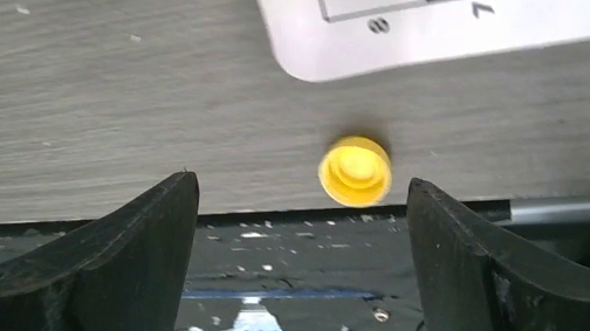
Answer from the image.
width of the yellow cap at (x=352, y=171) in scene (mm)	32
